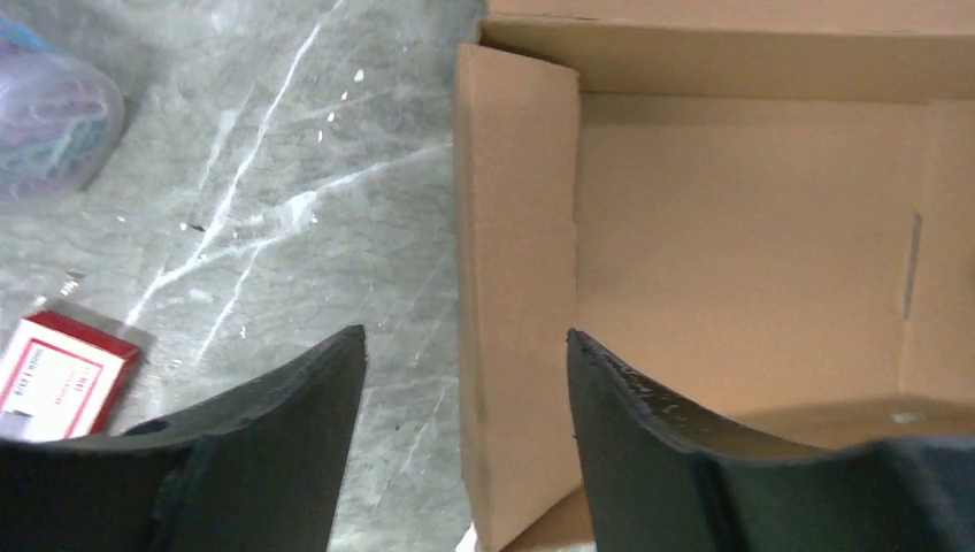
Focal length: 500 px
<question>Which direction should the gripper move sideways to give the small red-and-white box at x=66, y=365 a wide berth?
(A) right
(B) left</question>
<answer>A</answer>
<question>Which lateral direction should the end effector move to line up with the plain brown corrugated cardboard box at x=715, y=146?
(A) right
(B) left</question>
<answer>A</answer>
<question>Is the small red-and-white box at x=66, y=365 located up or down from the plain brown corrugated cardboard box at x=715, y=146, as seen in the picture?
(A) down
(B) up</question>
<answer>A</answer>
